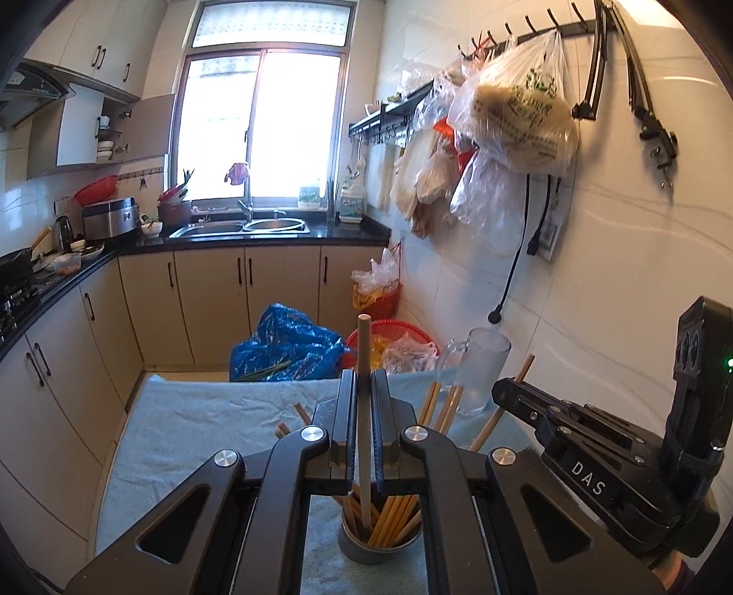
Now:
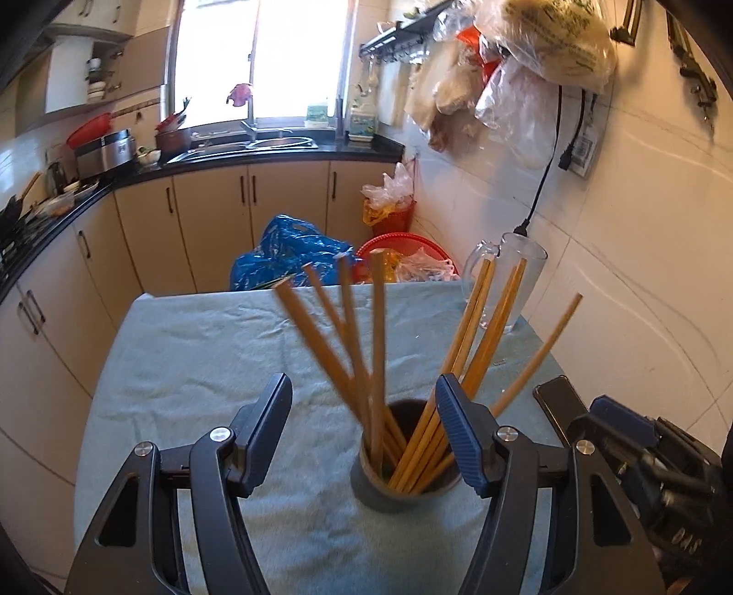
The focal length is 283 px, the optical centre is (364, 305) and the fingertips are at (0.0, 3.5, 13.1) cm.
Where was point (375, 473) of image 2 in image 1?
[354, 535]
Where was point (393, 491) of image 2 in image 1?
[372, 547]
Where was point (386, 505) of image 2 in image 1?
[367, 558]
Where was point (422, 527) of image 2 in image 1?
[398, 576]
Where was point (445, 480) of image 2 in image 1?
[413, 534]
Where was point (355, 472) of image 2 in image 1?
[340, 534]
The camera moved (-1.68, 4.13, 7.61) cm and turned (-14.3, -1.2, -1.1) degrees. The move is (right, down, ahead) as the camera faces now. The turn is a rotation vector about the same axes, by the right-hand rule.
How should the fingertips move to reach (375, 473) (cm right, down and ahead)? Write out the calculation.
In image 1: (354, 535)
Lens distortion: too large to triangulate
Depth by eye: about 16.7 cm
Right of the camera: about 0.8 cm
Down from the camera: about 11.4 cm
From the fingertips = (right, down, depth) - fingertips = (0.8, 11.4, 16.7) - (0.0, 3.5, 13.1) = (0.8, 7.9, 3.6) cm
Would the fingertips close on that exact spot? no
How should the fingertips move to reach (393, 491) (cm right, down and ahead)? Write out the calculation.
In image 1: (372, 547)
Lens distortion: too large to triangulate
Depth by eye: about 15.6 cm
Right of the camera: about 1.9 cm
Down from the camera: about 12.3 cm
From the fingertips = (right, down, depth) - fingertips = (1.9, 12.3, 15.6) - (0.0, 3.5, 13.1) = (1.9, 8.8, 2.5) cm
Would the fingertips close on that exact spot? no
